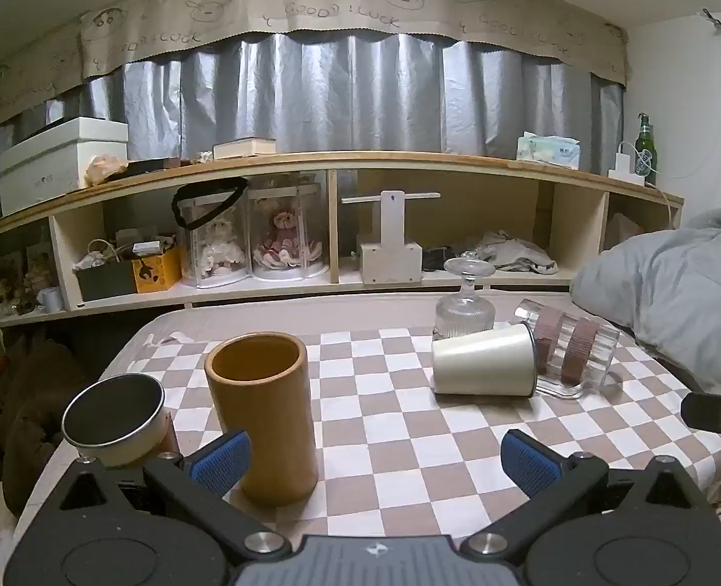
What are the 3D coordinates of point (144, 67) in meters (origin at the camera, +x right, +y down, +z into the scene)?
(-0.642, -0.698, 0.859)

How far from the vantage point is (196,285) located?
0.845 meters

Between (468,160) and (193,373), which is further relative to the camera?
(468,160)

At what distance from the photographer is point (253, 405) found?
0.221m

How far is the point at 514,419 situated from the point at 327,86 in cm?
98.9

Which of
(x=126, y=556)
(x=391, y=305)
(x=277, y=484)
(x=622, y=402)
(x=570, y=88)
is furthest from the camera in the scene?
(x=570, y=88)

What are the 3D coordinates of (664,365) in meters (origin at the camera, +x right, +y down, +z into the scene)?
(0.578, 0.116, 0.545)

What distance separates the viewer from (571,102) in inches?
39.78

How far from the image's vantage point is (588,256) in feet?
2.986

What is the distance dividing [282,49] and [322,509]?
1.088 m

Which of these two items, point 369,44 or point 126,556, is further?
point 369,44

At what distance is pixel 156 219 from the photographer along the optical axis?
3.186 feet

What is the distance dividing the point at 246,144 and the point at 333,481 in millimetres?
689

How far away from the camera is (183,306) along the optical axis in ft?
2.665

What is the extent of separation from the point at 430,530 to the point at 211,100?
1152 millimetres

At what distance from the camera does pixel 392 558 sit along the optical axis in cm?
5.4

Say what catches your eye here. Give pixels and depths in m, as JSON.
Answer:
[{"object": "tall yellow-brown cup", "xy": [263, 415], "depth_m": 0.225}, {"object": "shorter dark-lined cup", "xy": [118, 418], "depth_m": 0.238}]

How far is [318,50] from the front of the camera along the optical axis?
3.062ft
